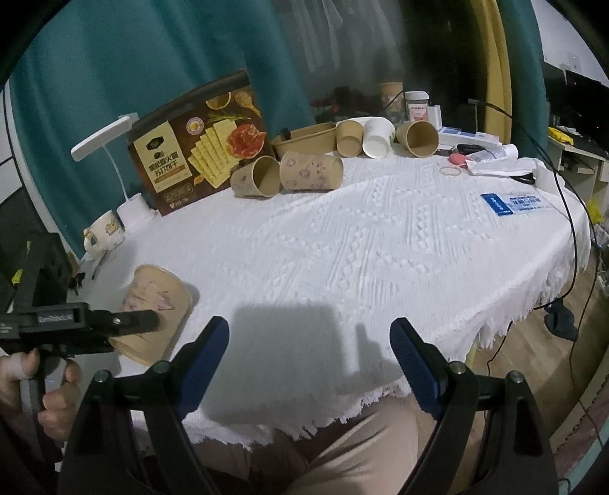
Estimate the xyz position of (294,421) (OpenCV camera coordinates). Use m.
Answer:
(-0.011, 0.142, 0.162)

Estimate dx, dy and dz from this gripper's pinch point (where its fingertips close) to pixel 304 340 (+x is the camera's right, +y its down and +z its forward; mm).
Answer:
(-4, 34, 53)

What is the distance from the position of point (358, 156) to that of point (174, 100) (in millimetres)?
434

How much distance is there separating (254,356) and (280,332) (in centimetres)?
3.2

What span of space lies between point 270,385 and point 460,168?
0.422 meters

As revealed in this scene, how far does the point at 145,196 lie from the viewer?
1.928ft

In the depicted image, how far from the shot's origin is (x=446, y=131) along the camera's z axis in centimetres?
41.1

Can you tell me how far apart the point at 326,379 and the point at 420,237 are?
6.92 inches

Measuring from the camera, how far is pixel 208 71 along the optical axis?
44.6 cm

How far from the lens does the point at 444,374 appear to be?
0.214 feet

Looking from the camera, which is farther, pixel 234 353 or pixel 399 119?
pixel 399 119

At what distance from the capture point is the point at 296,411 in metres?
0.150

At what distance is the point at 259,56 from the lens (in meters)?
0.414

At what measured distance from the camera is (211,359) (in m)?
0.088

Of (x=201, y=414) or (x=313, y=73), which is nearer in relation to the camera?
(x=201, y=414)

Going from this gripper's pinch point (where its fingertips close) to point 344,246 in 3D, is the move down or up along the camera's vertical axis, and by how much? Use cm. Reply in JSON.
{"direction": "up", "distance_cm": 4.6}

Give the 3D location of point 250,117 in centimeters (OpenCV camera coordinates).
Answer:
(-12.5, -30.1, 44.1)

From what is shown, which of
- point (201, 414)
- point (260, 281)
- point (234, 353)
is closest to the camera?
point (201, 414)

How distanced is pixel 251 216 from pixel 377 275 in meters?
0.241

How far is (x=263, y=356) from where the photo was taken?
0.179m

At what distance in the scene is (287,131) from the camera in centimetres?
55.4

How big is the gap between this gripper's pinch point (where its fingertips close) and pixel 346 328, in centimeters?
6.5

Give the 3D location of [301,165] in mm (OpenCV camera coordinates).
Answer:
(-9, -138, 343)

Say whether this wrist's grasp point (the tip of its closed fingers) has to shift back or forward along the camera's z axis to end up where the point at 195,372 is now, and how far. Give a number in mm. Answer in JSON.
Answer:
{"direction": "back", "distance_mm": 56}

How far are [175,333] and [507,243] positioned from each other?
1.237 ft

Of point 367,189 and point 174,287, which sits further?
point 367,189

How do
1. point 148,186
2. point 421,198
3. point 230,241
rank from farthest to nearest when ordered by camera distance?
1. point 148,186
2. point 230,241
3. point 421,198
